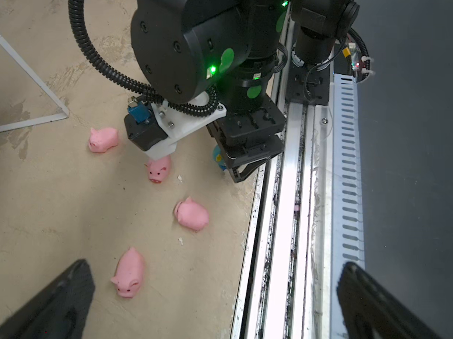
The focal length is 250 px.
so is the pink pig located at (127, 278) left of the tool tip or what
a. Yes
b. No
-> a
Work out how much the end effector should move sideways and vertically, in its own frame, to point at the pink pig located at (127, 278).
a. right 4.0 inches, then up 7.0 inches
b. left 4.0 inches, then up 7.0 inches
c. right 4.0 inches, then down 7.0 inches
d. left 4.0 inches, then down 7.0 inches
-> d
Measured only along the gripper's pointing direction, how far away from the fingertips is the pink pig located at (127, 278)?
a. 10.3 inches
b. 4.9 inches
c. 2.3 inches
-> b
